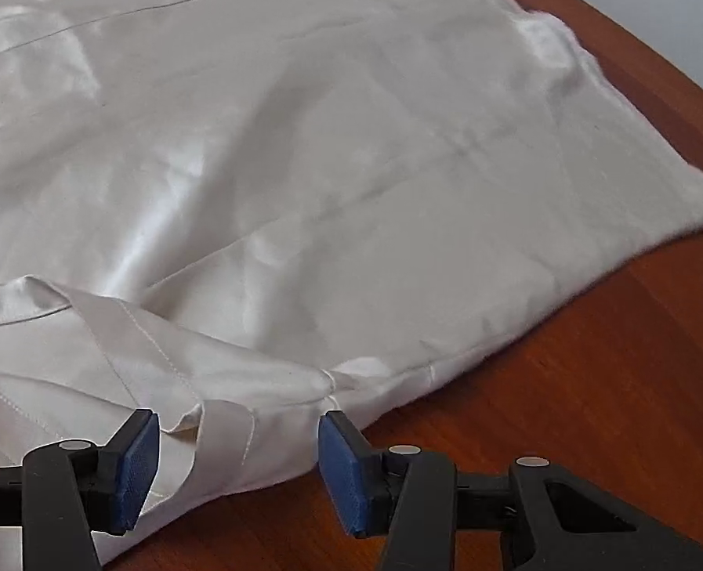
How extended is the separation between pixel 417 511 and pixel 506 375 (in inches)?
8.07

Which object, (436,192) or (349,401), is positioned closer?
(349,401)

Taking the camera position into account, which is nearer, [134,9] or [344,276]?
[344,276]

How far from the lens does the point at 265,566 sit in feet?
0.661

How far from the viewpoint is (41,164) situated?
0.277 meters

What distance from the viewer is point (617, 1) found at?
1.779ft

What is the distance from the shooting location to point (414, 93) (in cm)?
37.6

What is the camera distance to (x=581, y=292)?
31.2cm

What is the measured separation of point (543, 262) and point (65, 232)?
0.818 ft

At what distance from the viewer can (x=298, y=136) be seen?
0.327 metres

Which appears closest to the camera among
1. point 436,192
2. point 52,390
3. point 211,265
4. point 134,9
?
point 52,390

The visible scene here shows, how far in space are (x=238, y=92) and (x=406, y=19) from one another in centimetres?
17.5

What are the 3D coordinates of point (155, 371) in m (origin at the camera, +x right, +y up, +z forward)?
(-0.076, -0.034, 0.218)

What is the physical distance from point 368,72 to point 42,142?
0.216m

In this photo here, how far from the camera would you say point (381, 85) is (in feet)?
1.226

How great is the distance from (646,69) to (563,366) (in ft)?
1.258

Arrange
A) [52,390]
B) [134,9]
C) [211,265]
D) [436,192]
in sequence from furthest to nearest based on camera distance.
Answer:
[134,9]
[436,192]
[211,265]
[52,390]

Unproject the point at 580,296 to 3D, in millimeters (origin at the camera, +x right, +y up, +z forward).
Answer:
(129, -6, 310)

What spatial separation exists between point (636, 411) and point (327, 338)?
16.8 centimetres

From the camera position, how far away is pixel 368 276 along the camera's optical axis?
281 millimetres

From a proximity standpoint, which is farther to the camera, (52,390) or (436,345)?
(436,345)

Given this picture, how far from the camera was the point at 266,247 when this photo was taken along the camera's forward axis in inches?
10.90

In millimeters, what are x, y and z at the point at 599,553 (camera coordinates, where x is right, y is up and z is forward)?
(33, -34, 65)
